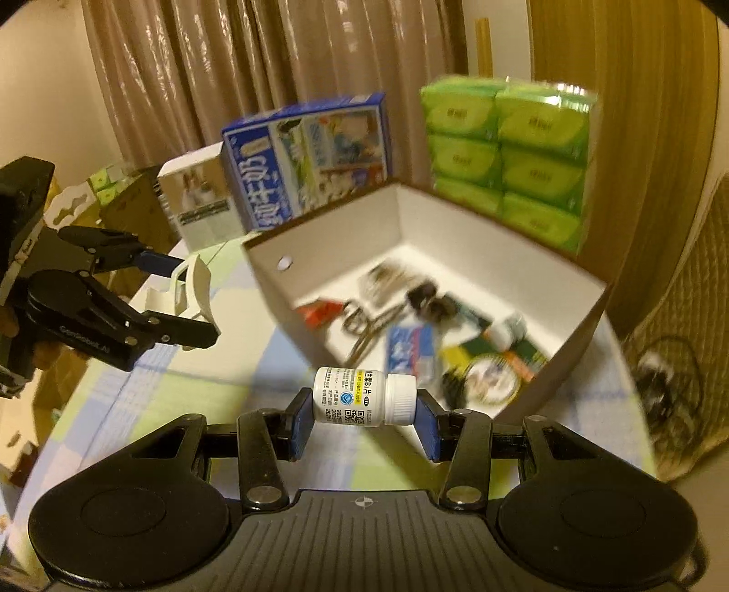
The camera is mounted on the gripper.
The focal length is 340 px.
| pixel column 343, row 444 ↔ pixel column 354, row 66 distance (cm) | 142.7 |
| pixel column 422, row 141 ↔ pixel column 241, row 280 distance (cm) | 110.6 |
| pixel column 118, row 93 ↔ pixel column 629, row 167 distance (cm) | 225.3 |
